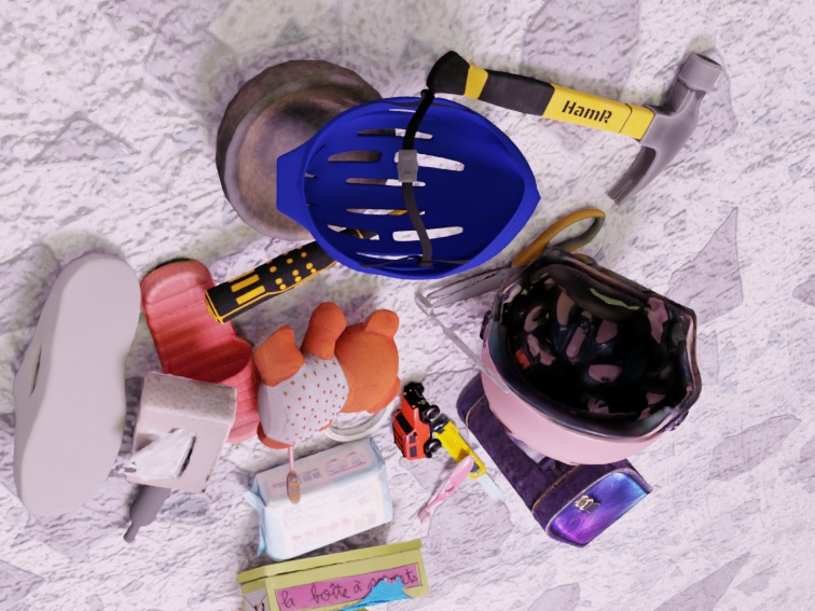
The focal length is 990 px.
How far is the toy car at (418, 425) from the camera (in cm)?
118.8
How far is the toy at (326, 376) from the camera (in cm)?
104.3
